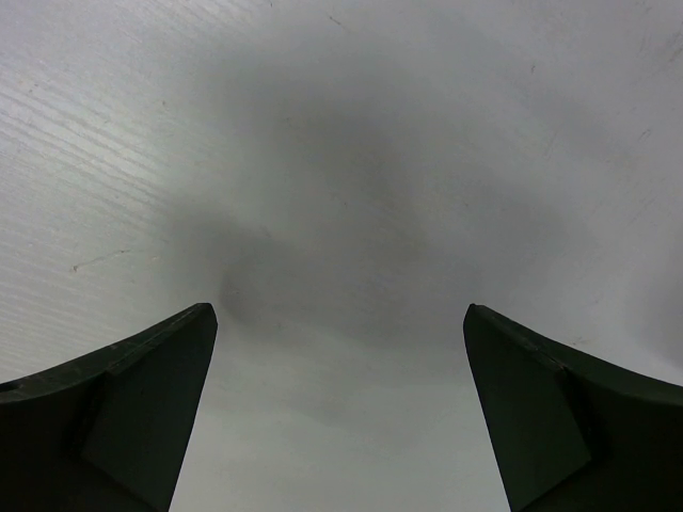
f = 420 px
[request] Let me know the depth of the spot at (67, 126).
A) 2.8 in B) 5.0 in
[reply] B) 5.0 in
[request] Now find how far the spot at (553, 258) is from the spot at (216, 255).
A) 22.6 in B) 5.4 in C) 11.0 in
[reply] B) 5.4 in
[request] Could you figure out which of the spot at (655, 259) and the spot at (354, 126) is farther away?
A) the spot at (354, 126) B) the spot at (655, 259)
[reply] B) the spot at (655, 259)
[request] Please tell me the depth of the spot at (45, 316) as seen from the camera.
A) 6.0 in B) 1.3 in C) 2.7 in
[reply] A) 6.0 in
[request] In this image, which is closer: the spot at (553, 258) or the spot at (216, 255)?
A) the spot at (216, 255) B) the spot at (553, 258)
[reply] A) the spot at (216, 255)
[request] Let me know the depth of the spot at (392, 288).
A) 4.0 in B) 6.7 in
[reply] B) 6.7 in
[request] Can you measure the spot at (655, 259) to the spot at (354, 126)?
A) 5.8 in B) 0.9 in C) 3.1 in D) 1.6 in
[reply] A) 5.8 in
